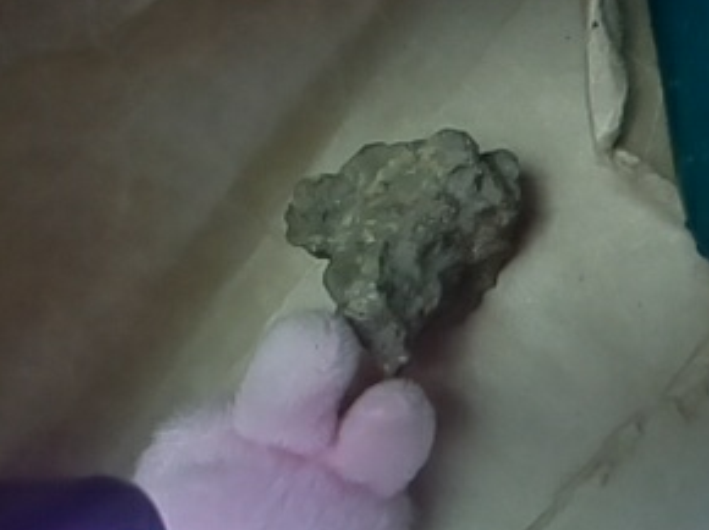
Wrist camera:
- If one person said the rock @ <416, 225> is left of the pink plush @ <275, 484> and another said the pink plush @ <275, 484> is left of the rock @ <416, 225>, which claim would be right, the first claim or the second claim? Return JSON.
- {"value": "the second claim"}
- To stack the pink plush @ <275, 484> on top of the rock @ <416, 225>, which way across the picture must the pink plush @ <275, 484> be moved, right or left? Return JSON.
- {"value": "right"}
